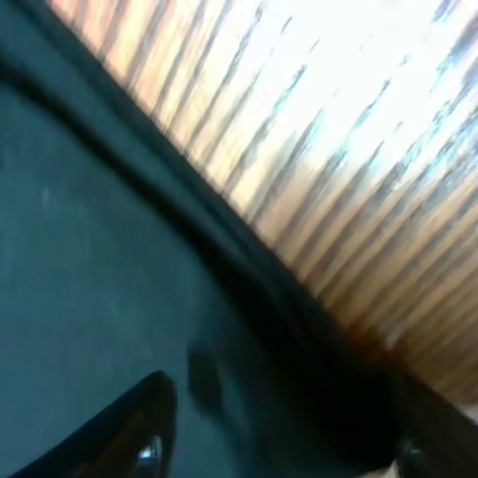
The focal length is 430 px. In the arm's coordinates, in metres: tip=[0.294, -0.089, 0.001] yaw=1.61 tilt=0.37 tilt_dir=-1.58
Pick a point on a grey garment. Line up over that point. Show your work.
Grey garment: pixel (40, 292)
Going straight down, the gripper lands at: (286, 382)
Gap right in the image ≈ -0.071 m
Gap up in the image ≈ 0.010 m
Image right, in the arm's axes = (cos(yaw), sin(yaw)) = (cos(1.61), sin(1.61)) = (-0.039, 0.999)
Image up, in the arm's axes = (-sin(yaw), cos(yaw)) = (-0.999, -0.039)
Move = gap right × image right + gap up × image up = -0.071 × (-0.039, 0.999) + 0.010 × (-0.999, -0.039) = (-0.007, -0.071) m
New position = tip + move = (0.294, -0.089) + (-0.007, -0.071) = (0.287, -0.160) m
Distance to move = √((-0.007)² + (-0.071)²) = 0.071 m
Lined up before the move (within 0.02 m)? 0.071 ≥ 0.02, so no
